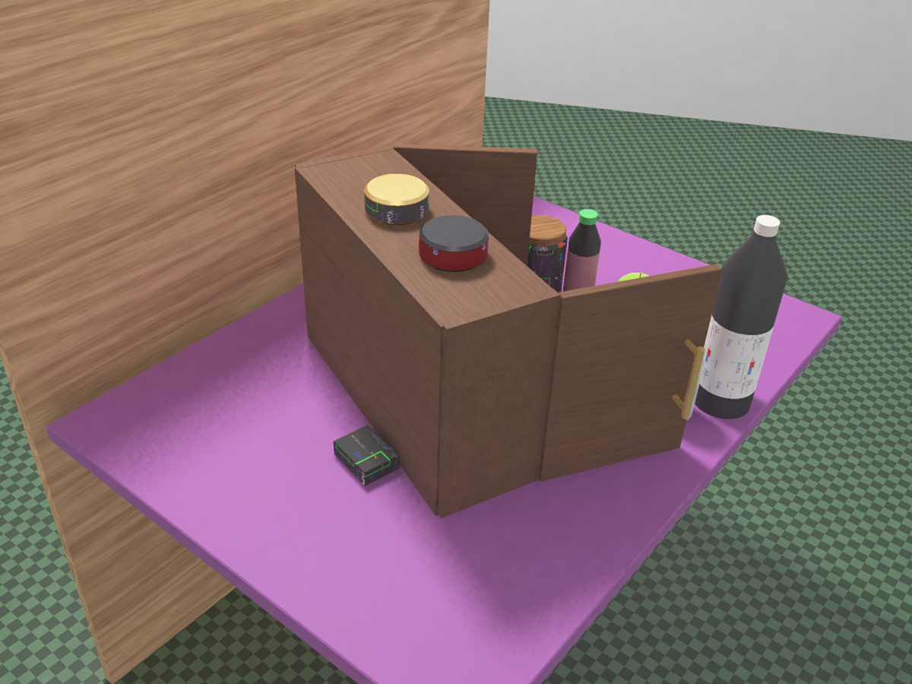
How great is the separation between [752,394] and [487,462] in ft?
1.460

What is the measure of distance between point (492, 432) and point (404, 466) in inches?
6.42

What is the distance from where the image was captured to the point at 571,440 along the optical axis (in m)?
1.237

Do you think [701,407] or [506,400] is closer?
[506,400]

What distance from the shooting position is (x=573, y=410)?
1205mm

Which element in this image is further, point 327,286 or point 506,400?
point 327,286

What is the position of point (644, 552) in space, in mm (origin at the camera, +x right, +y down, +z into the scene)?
(240, 267, 1184)

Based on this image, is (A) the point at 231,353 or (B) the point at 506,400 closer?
(B) the point at 506,400

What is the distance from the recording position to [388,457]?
4.138 feet

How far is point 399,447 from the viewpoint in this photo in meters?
1.265

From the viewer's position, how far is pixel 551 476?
4.156 feet

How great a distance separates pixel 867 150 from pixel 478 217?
284.0 cm

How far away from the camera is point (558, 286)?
62.09 inches

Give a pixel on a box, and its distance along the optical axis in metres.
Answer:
(366, 454), 1.263 metres

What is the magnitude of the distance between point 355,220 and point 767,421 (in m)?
1.534

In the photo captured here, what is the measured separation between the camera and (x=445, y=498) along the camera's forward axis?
46.94 inches

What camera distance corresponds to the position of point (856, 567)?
2.008 metres

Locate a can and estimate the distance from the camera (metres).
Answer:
(453, 243), 1.109 metres

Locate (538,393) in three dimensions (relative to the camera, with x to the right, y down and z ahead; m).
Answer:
(0.104, 0.064, 1.170)
